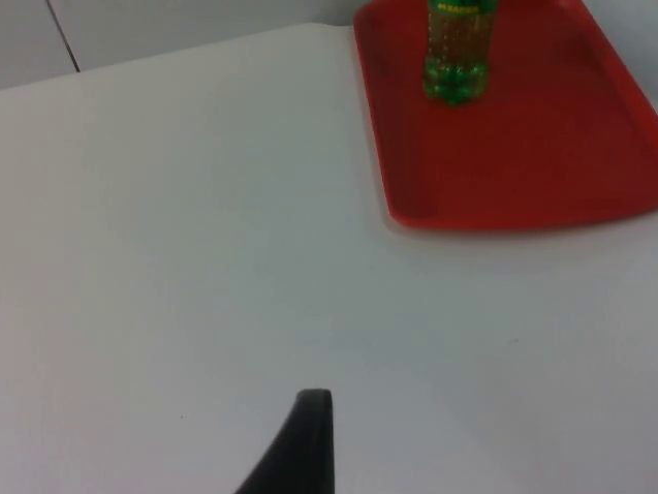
Between the spot at (x=72, y=145) and the spot at (x=252, y=403), the one more in the foreground is the spot at (x=252, y=403).
The spot at (x=506, y=124) lies at roughly 0.602 meters from the camera.
Of the spot at (x=56, y=316) and the spot at (x=364, y=136), the camera is farther from the spot at (x=364, y=136).
The estimated depth of the spot at (x=577, y=301) from the camera is 0.470 meters.
